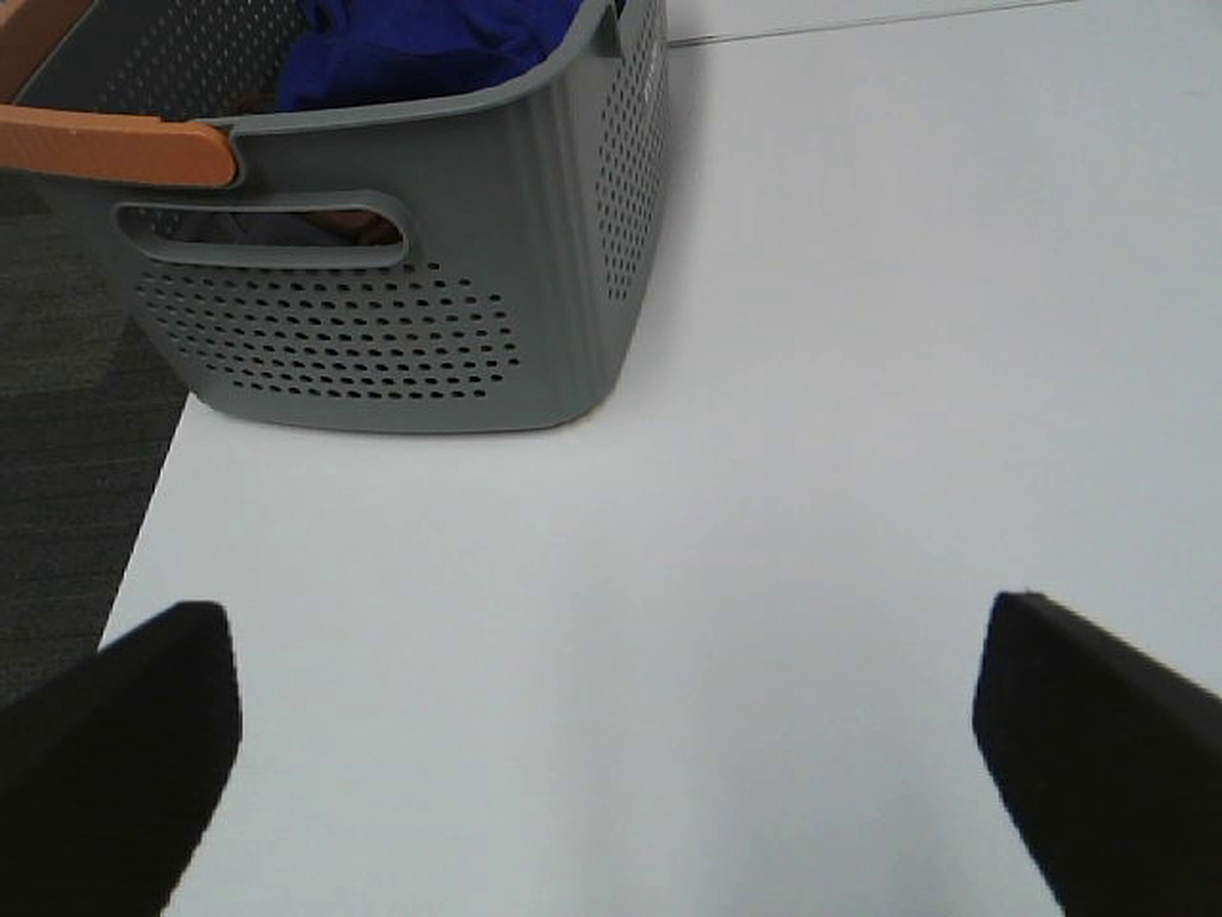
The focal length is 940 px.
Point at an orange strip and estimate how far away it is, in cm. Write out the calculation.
Pixel: (115, 144)
Endpoints: (115, 180), (120, 115)
Apparent span = sqrt((120 - 115)**2 + (180 - 115)**2) = 65 px
Real span ~ 2.4 cm
Depth = focal length * real span / apparent span = 940 * 2.4 / 65 = 34.7 cm
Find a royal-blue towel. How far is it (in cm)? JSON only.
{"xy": [430, 39], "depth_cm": 53.6}
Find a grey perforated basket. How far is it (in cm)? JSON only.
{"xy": [422, 287], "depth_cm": 38.7}
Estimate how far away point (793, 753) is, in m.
0.356
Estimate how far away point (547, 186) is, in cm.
36.0
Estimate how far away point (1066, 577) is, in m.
0.389
